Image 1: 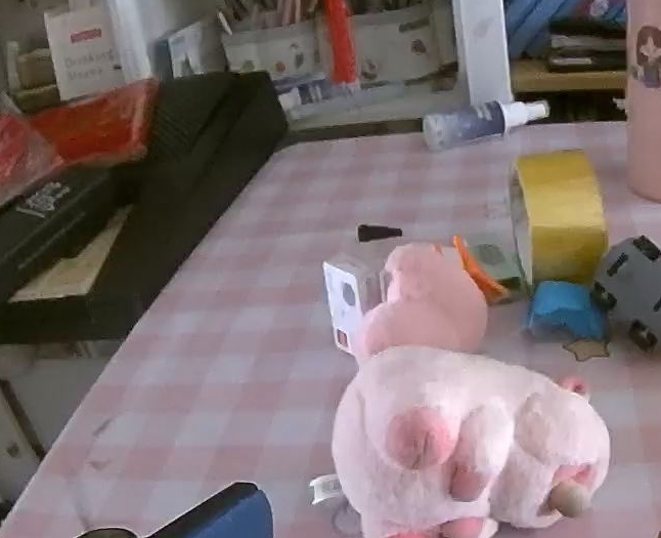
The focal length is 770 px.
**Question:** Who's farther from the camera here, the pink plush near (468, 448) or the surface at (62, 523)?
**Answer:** The surface at (62, 523)

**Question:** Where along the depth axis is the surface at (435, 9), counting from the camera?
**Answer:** Around 85 centimetres

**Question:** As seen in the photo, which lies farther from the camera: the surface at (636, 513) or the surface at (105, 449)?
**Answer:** The surface at (105, 449)

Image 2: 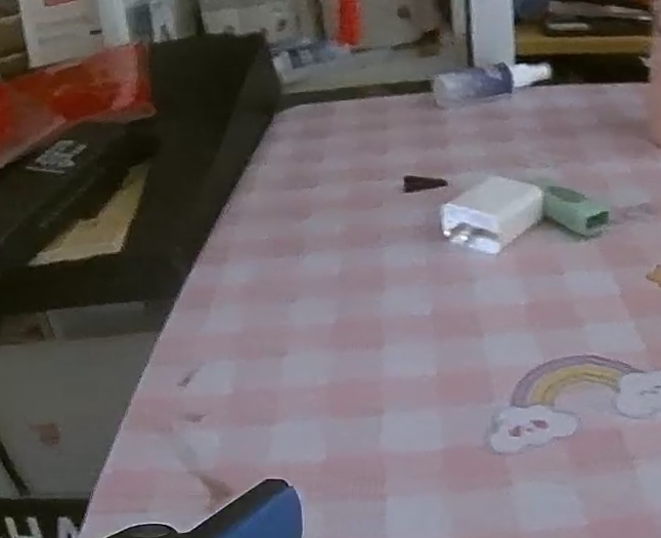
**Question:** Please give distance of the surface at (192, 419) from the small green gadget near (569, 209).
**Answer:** Around 26 centimetres

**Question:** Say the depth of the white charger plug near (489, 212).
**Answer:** Around 45 centimetres

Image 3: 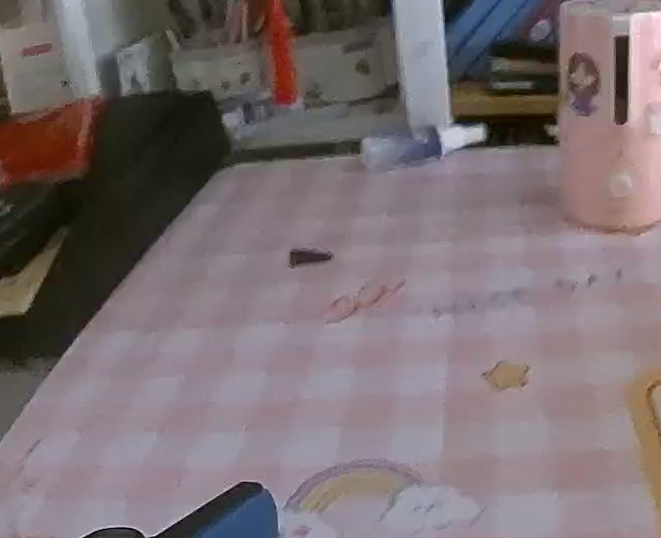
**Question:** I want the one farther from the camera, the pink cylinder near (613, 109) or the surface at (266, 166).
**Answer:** The surface at (266, 166)

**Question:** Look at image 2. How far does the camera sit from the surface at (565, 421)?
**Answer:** Around 33 centimetres

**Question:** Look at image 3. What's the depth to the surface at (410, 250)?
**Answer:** Around 55 centimetres

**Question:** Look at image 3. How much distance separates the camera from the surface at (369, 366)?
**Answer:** Around 43 centimetres

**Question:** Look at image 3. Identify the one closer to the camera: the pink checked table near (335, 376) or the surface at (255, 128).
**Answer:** The pink checked table near (335, 376)

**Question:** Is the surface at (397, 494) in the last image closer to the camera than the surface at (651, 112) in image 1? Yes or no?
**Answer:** Yes

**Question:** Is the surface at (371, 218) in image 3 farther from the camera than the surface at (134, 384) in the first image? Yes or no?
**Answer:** Yes

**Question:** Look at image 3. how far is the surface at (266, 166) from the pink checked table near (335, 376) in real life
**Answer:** Around 37 centimetres

